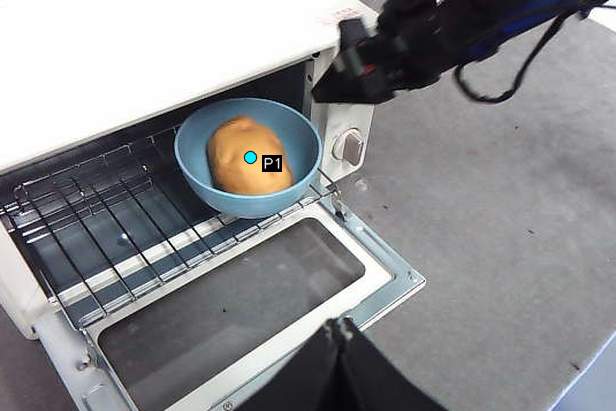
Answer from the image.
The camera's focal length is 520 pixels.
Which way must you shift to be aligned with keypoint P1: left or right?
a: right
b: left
b: left
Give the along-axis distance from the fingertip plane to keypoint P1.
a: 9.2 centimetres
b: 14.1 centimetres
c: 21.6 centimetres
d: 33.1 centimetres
d: 33.1 centimetres
